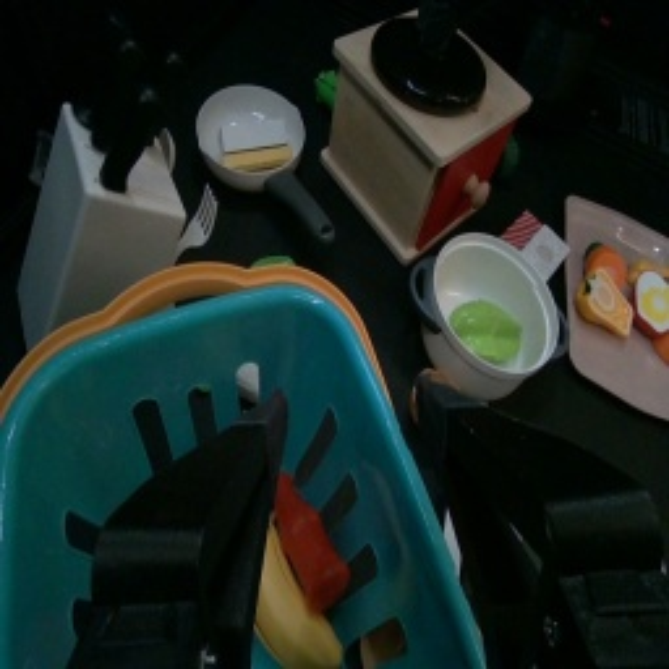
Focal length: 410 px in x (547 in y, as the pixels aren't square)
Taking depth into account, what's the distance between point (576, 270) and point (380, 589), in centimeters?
Roughly 35.9 cm.
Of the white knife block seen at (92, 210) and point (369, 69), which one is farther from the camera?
Point (369, 69).
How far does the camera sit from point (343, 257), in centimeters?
Roughly 40.8 cm.
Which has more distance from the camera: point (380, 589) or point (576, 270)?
Point (576, 270).
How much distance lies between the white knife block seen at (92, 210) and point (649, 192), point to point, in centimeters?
Roughly 62.9 cm.
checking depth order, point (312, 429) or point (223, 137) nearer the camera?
Point (312, 429).
